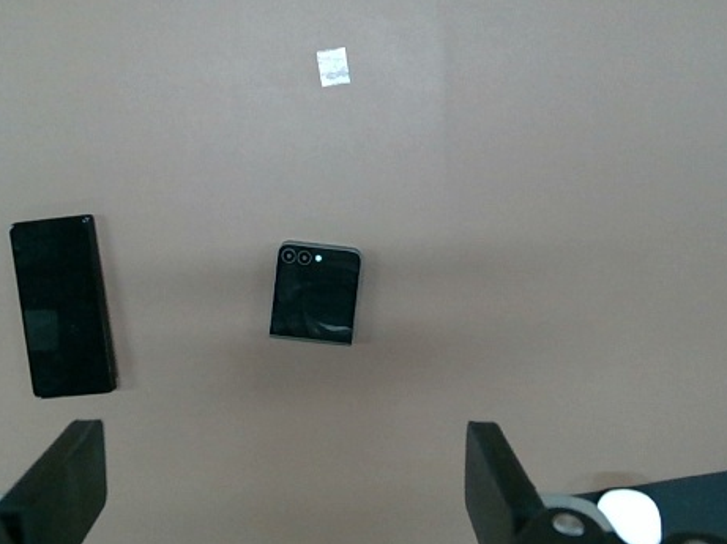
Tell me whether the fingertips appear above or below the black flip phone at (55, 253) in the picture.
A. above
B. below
B
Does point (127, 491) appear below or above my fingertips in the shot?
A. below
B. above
A
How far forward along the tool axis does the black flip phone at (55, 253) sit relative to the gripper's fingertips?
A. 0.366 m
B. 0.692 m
A
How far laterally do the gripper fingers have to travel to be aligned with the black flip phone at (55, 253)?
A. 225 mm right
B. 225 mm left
B
